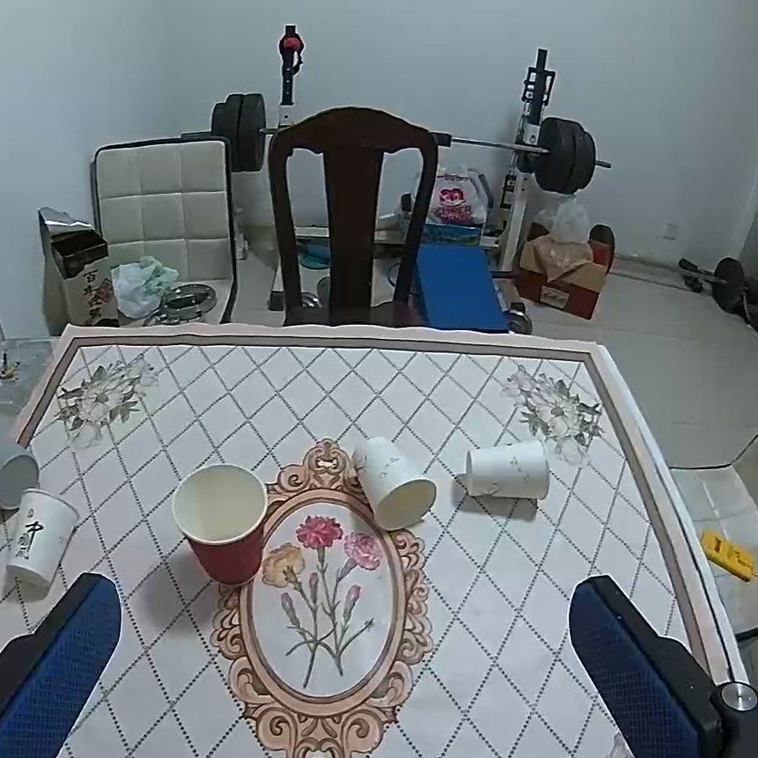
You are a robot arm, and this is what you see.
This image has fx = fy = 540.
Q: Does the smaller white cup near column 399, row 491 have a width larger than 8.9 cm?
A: no
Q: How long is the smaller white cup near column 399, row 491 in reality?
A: End to end, the smaller white cup near column 399, row 491 spans about 10.6 cm.
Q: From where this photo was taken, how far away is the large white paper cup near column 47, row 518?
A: Seen from the camera, the large white paper cup near column 47, row 518 lies at a depth of 52.2 cm.
